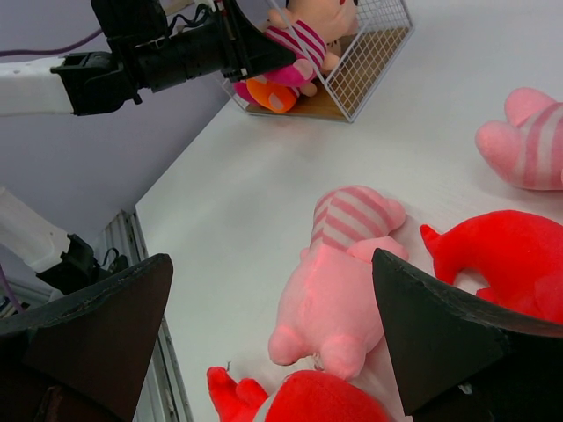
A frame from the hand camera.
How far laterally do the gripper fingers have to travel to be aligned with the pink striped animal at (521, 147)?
200 mm right
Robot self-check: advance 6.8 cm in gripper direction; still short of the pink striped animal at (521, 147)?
Yes
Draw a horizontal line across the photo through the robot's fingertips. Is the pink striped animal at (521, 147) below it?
No
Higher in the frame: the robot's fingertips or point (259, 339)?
The robot's fingertips
